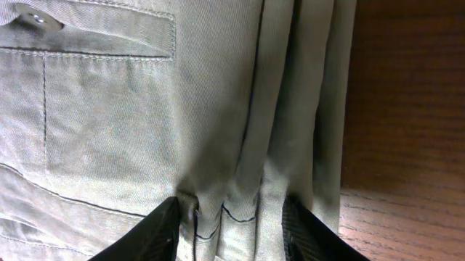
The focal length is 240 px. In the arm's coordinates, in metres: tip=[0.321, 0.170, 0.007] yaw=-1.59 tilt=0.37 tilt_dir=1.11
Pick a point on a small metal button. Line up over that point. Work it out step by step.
Small metal button: pixel (30, 17)
Spot straight below the gripper: (230, 214)
Offset right in the picture ≈ -0.068 m
Offset up in the picture ≈ 0.075 m
Picture right, in the arm's axes = (cos(yaw), sin(yaw)) = (cos(-1.59), sin(-1.59)) = (-0.019, -1.000)
Picture up, in the arm's axes = (-sin(yaw), cos(yaw)) = (1.000, -0.019)
Move = offset right · picture right + offset up · picture up = -0.068 · (-0.019, -1.000) + 0.075 · (1.000, -0.019) = (0.076, 0.067) m
Goal = tip + move = (0.321, 0.170) + (0.076, 0.067) = (0.397, 0.237) m
Length of the move = √(0.076² + 0.067²) = 0.101 m
Lined up already (within 0.02 m)? 0.101 ≥ 0.02, so no
